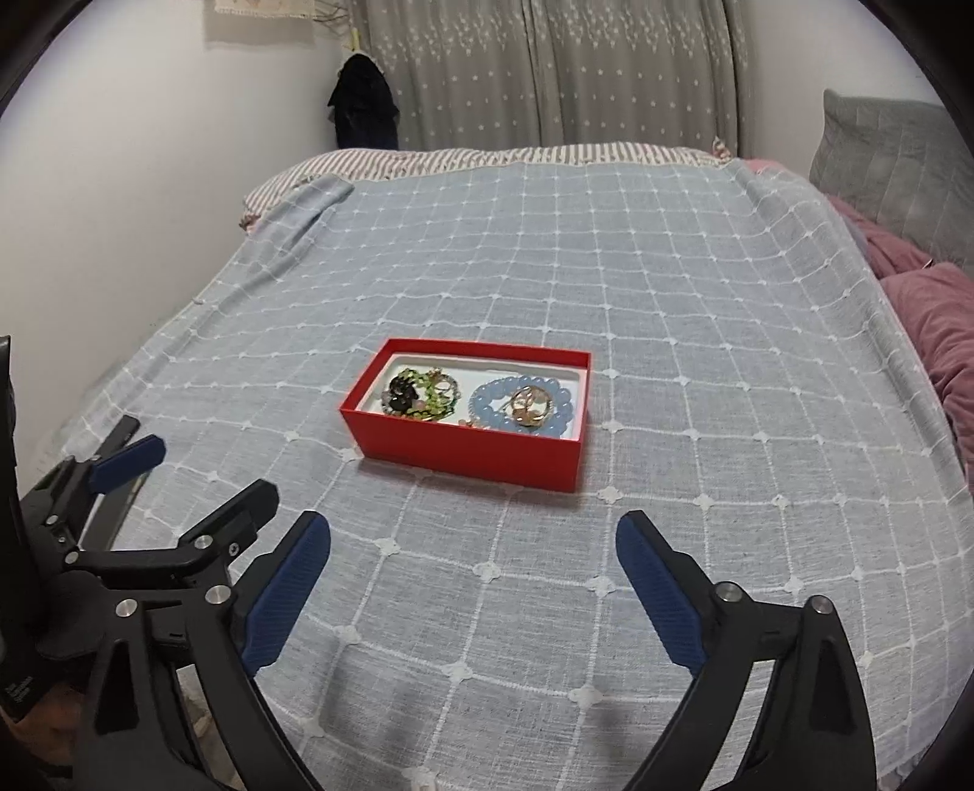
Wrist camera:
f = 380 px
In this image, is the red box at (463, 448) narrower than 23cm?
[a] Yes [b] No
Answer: a
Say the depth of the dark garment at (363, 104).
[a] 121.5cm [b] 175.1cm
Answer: b
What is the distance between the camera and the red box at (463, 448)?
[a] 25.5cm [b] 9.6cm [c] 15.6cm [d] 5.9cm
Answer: a
